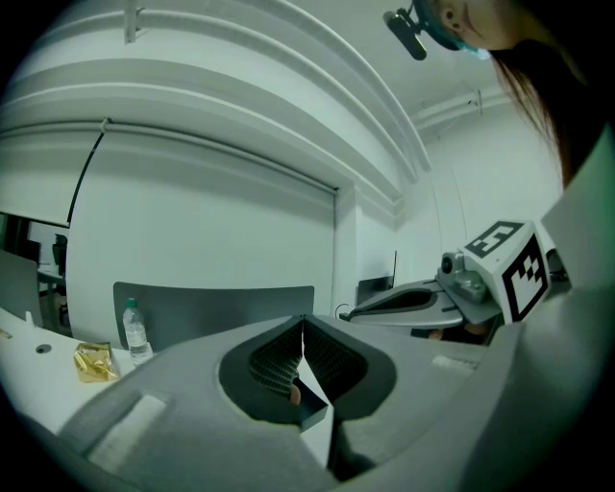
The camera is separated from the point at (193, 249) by 24.5 inches.
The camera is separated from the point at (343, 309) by 42.2 inches.
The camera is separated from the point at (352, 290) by 41.5 inches.
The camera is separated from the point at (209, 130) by 23.6 inches.
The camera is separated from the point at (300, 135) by 34.0 inches.
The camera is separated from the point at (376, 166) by 50.6 inches.
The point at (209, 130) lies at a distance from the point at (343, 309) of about 59.6 inches.
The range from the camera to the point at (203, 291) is 16.4 inches.
